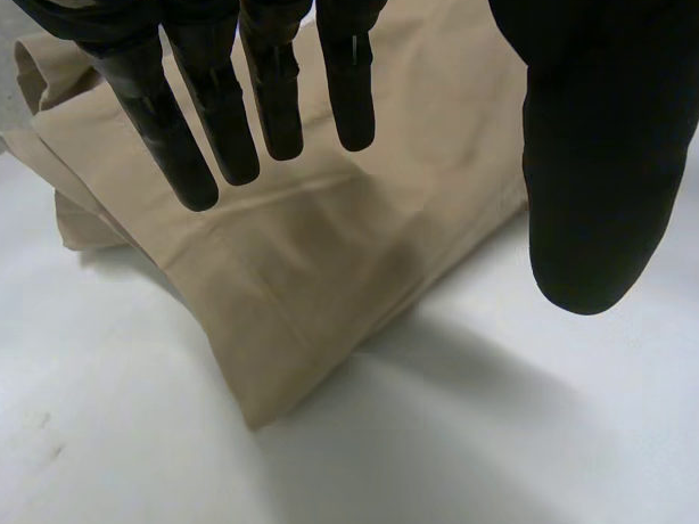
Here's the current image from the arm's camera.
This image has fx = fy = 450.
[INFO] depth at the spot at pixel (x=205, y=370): 12.0 in.
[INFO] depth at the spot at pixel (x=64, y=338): 13.2 in.
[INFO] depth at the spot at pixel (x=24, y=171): 20.9 in.
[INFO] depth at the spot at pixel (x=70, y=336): 13.3 in.
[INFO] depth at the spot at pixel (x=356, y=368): 11.6 in.
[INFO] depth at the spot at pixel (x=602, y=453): 9.6 in.
